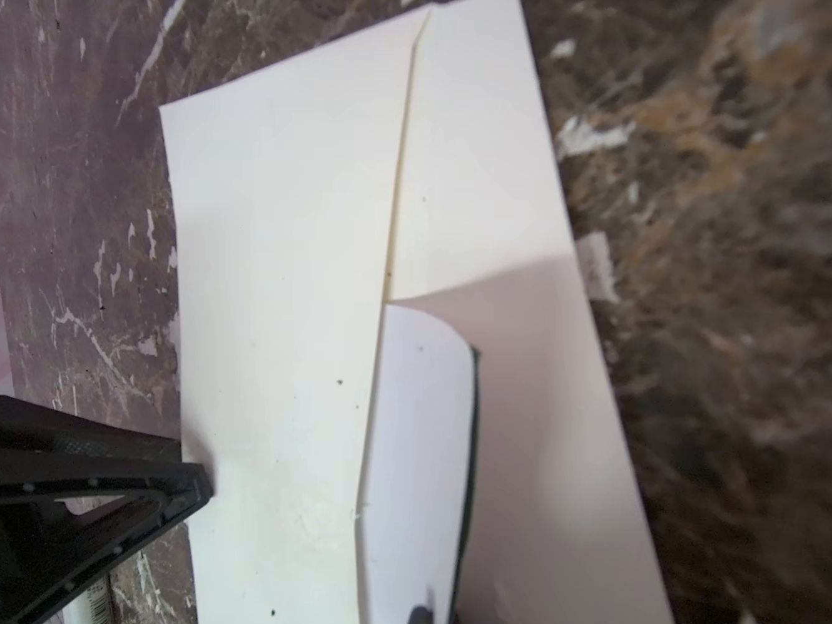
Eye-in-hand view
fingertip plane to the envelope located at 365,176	4.5 centimeters.
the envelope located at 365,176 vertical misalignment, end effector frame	Up 7.8 centimeters.
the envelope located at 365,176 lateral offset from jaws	Left 1.4 centimeters.
